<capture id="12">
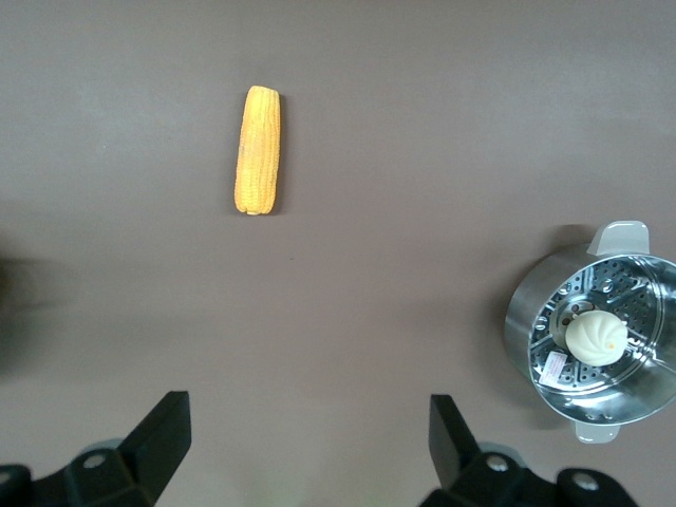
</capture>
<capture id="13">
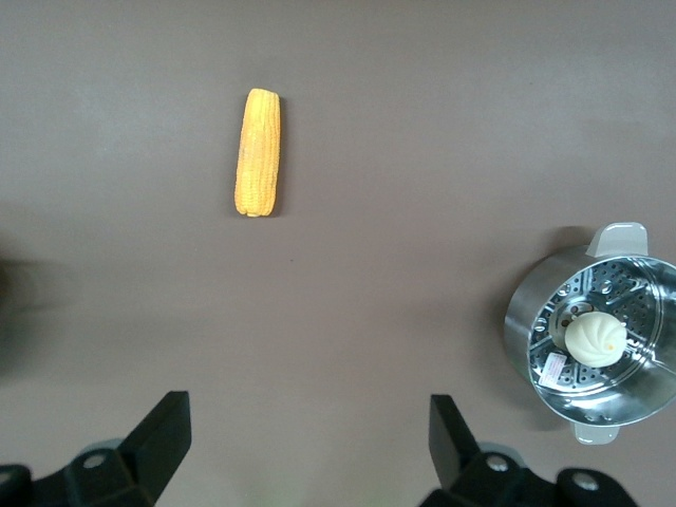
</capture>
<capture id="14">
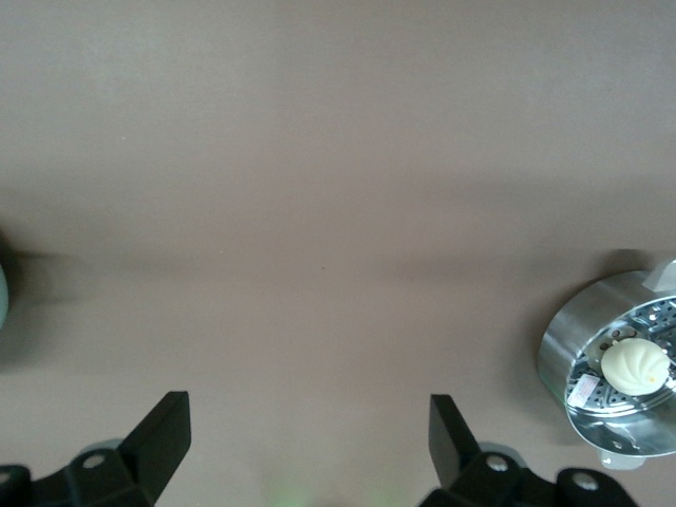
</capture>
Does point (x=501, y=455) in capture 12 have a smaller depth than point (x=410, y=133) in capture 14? yes
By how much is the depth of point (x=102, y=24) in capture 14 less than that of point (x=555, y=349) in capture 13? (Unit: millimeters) 173 mm
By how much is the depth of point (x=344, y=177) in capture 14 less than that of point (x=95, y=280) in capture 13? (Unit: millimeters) 76 mm
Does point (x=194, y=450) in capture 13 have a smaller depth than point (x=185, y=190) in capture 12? no
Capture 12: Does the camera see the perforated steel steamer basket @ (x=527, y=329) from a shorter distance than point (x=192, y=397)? yes
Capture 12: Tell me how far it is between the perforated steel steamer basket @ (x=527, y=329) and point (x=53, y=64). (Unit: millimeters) 687 mm
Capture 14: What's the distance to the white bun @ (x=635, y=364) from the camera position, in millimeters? 534 mm
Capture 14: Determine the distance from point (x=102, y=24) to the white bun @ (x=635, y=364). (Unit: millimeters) 762 mm
